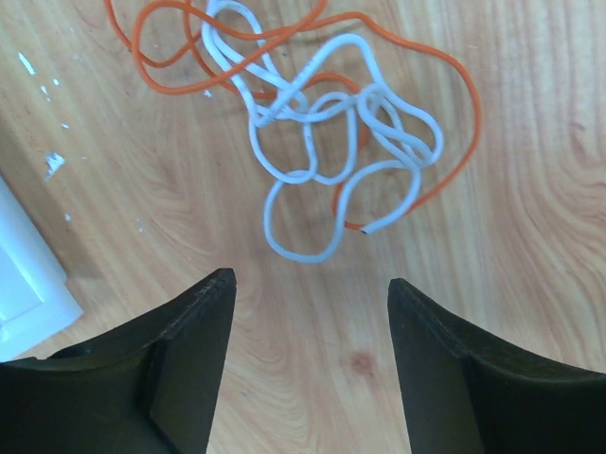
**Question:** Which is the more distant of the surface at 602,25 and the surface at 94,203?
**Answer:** surface at 94,203

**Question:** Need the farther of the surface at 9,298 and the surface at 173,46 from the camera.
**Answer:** surface at 9,298

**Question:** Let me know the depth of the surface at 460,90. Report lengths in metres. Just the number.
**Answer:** 0.134

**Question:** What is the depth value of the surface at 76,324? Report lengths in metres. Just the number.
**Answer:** 0.240

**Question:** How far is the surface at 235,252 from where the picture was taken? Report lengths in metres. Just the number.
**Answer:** 0.188

